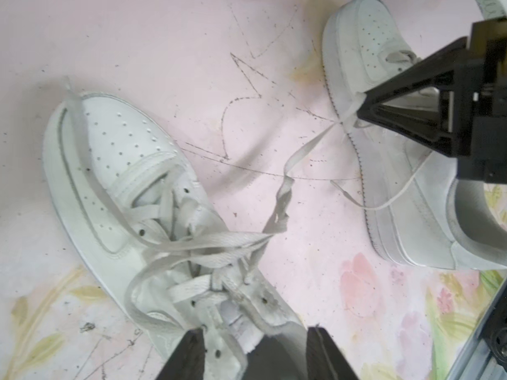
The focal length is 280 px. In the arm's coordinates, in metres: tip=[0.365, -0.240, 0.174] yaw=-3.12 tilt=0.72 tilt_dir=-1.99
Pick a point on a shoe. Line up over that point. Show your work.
Shoe: pixel (430, 221)
Where the gripper would land: (216, 306)
Gap right in the picture ≈ 0.201 m
Gap up in the picture ≈ 0.047 m
Picture right, in the arm's axes = (cos(yaw), sin(yaw)) = (cos(-3.12), sin(-3.12)) = (-1.000, -0.022)
Picture up, in the arm's axes = (-sin(yaw), cos(yaw)) = (0.022, -1.000)
Move = gap right * picture right + gap up * picture up = 0.201 * (-1.000, -0.022) + 0.047 * (0.022, -1.000) = (-0.200, -0.051) m
New position = tip + move = (0.365, -0.240) + (-0.200, -0.051) = (0.165, -0.291) m
Length of the move = sqrt((-0.200)^2 + (-0.051)^2) = 0.206 m
Lined up before moving (within 0.02 m)? 0.206 >= 0.02, so no
